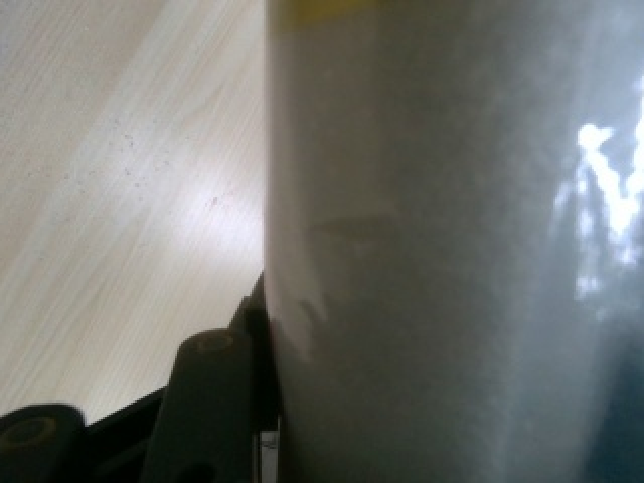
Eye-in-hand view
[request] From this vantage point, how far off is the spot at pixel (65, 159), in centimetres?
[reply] 19 cm
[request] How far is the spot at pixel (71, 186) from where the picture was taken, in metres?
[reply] 0.20 m
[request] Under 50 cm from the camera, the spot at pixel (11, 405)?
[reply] yes
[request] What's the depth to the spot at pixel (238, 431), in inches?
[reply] 2 in
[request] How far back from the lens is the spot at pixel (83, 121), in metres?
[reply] 0.19 m
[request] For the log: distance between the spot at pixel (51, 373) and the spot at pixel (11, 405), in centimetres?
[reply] 2 cm
